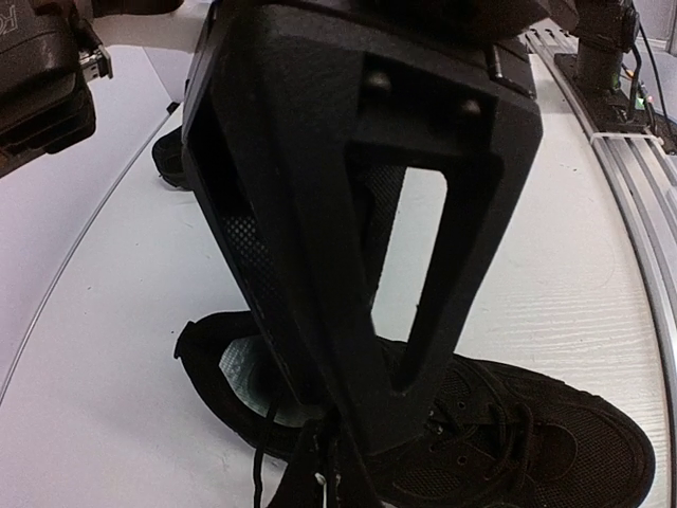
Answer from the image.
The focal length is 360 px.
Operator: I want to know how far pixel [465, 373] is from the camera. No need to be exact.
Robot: 0.17 m.
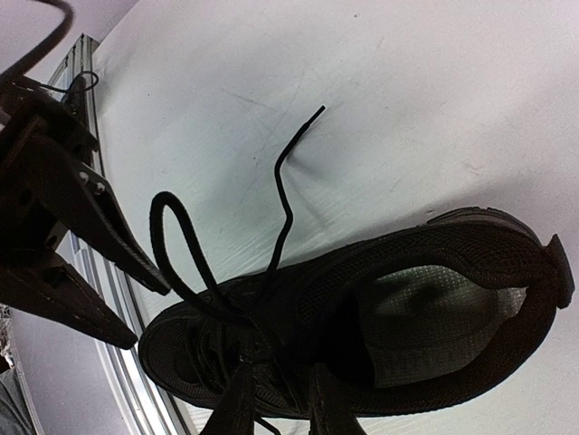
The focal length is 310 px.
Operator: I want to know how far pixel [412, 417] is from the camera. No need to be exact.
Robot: 0.17 m.
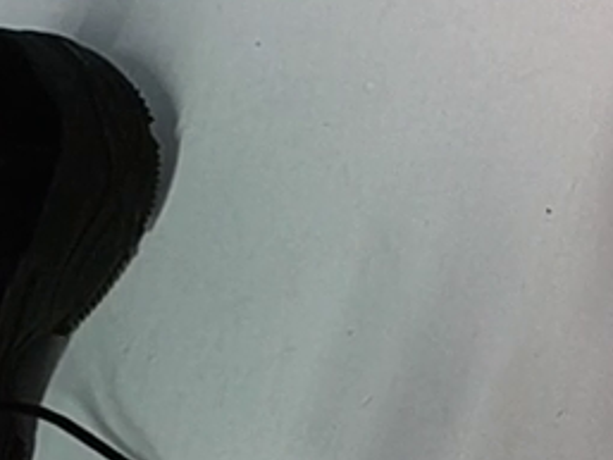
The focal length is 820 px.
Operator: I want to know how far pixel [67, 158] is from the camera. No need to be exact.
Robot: 0.25 m.
